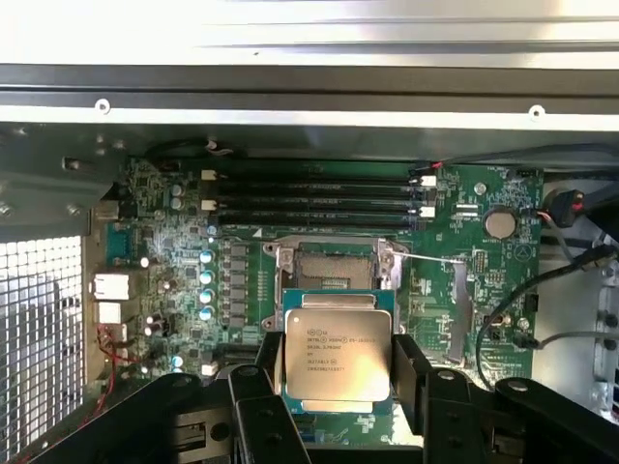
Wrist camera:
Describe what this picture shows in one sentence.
A black gripper holds a processor chip above a green circuit board inside a metal computer case.
the cpu seen at <337, 356> vs point <524, 215>, which is further away
Use a full sentence.
In terms of distance to the camera, between the cpu seen at <337, 356> and point <524, 215> the larger belongs to point <524, 215>.
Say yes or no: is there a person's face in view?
No, there isn't.
Depth estimate for point <377, 96>, please. Round it. Answer in a sentence.
The distance between the camera and point <377, 96> comes out to 5 inches.
Please determine how far apart the point seen at <333, 266> and the cpu seen at <337, 356> are. Round it. Use a full sentence.
The direct distance between the point seen at <333, 266> and the cpu seen at <337, 356> works out to 5 inches.
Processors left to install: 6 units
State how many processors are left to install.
6 units
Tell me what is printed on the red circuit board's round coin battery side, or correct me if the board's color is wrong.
The circuit board is green, not red.
